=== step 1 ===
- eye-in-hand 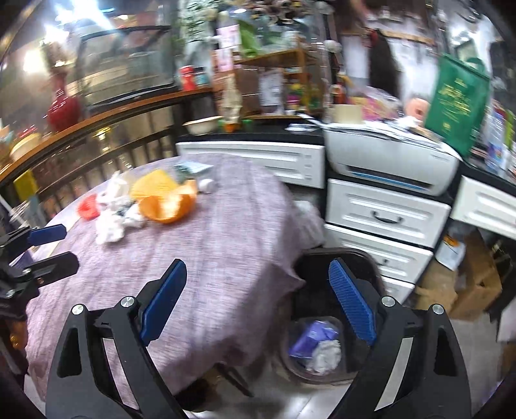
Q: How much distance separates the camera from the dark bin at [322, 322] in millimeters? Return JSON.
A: {"result_mm": 528}
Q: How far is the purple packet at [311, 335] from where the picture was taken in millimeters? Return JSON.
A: {"result_mm": 495}
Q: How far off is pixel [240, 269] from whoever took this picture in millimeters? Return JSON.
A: {"result_mm": 213}
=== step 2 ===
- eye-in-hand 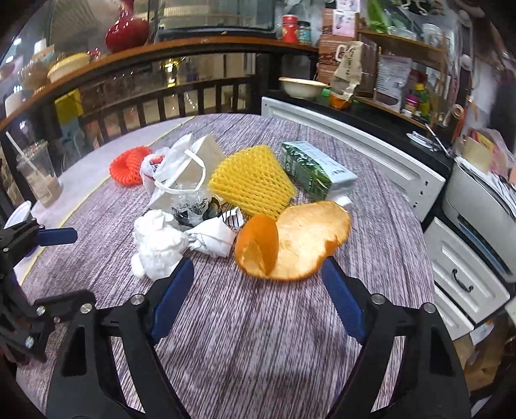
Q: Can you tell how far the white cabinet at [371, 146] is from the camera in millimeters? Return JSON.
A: {"result_mm": 483}
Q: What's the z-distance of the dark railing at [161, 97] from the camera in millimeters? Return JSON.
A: {"result_mm": 1032}
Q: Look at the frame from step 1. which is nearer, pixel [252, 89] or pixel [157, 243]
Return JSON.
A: {"result": "pixel [157, 243]"}
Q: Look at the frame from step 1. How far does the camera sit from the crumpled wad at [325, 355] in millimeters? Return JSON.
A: {"result_mm": 391}
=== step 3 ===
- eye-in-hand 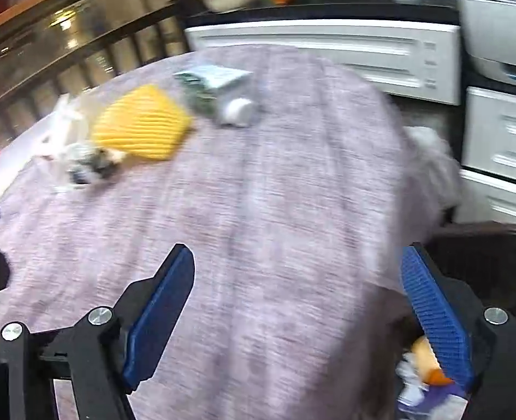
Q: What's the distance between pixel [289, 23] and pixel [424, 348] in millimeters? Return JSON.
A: {"result_mm": 696}
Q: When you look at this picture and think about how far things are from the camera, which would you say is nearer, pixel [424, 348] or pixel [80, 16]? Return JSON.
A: {"result": "pixel [424, 348]"}
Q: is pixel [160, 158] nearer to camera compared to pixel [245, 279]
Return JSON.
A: {"result": false}
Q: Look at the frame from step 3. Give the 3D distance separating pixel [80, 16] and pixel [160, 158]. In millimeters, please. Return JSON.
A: {"result_mm": 1324}
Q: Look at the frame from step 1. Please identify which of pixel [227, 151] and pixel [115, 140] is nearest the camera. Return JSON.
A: {"result": "pixel [227, 151]"}
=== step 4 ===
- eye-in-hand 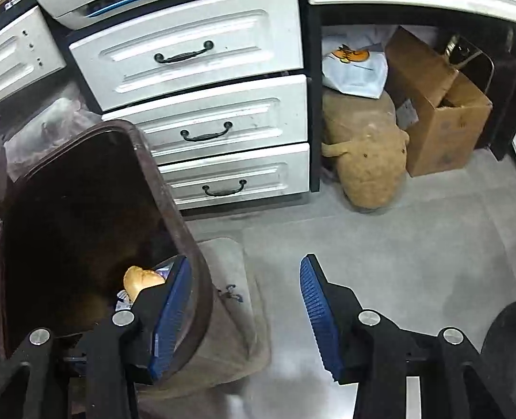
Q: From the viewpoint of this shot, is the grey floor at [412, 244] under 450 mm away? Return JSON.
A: {"result": false}
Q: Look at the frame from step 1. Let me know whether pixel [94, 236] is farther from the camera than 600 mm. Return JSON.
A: {"result": false}
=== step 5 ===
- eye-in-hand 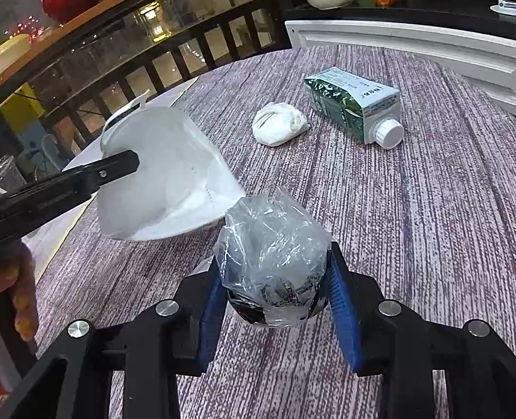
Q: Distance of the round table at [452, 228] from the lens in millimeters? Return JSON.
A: {"result_mm": 182}
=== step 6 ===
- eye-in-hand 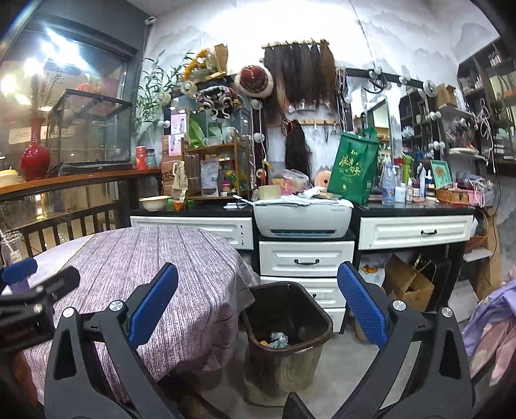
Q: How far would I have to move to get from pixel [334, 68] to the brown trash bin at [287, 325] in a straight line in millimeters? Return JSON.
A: {"result_mm": 1390}
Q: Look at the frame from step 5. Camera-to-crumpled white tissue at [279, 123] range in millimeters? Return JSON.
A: {"result_mm": 322}
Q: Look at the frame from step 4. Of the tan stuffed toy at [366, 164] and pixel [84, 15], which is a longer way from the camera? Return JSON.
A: {"result": "tan stuffed toy at [366, 164]"}
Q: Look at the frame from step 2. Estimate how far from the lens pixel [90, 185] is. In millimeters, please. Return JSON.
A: {"result_mm": 284}
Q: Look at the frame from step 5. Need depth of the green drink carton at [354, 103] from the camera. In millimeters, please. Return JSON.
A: {"result_mm": 247}
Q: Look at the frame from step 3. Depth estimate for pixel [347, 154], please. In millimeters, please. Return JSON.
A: {"result_mm": 257}
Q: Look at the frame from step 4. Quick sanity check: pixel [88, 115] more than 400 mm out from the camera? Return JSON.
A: {"result": true}
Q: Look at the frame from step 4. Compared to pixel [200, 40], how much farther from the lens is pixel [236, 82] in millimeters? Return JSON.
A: {"result_mm": 85}
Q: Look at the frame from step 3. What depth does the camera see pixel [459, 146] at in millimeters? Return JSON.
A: {"result_mm": 555}
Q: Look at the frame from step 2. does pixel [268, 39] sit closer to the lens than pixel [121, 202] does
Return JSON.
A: {"result": false}
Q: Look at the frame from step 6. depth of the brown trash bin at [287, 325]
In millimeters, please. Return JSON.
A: {"result_mm": 644}
